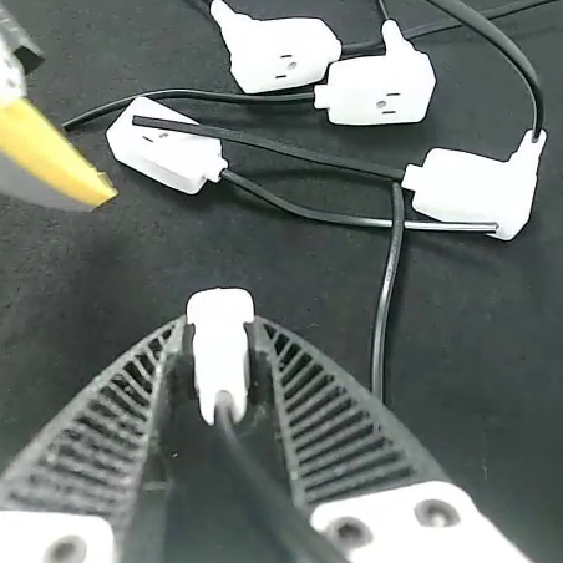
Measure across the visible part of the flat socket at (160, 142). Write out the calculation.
Physical span: about 5.6 cm
Edge pixels: (116, 121), (221, 173)
Apparent span = sqrt((221 - 116)^2 + (173 - 121)^2) = 117 px
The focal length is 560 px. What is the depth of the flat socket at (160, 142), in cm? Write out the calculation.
Depth = focal length * physical span / apparent span = 560 * 5.6 / 117 = 26.8 cm
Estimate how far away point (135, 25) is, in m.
0.317
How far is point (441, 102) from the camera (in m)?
0.297
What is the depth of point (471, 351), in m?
0.243
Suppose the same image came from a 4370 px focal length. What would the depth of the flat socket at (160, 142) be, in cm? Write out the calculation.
Depth = focal length * physical span / apparent span = 4370 * 5.6 / 117 = 209.2 cm
